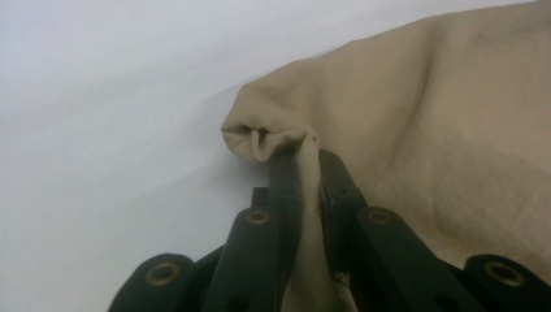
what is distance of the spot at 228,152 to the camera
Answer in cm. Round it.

11 centimetres

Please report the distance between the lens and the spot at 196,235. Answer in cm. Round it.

11 centimetres

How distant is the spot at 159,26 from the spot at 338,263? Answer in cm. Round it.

14 centimetres

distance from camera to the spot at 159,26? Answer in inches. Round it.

6 inches

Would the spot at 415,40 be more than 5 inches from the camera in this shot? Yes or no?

yes

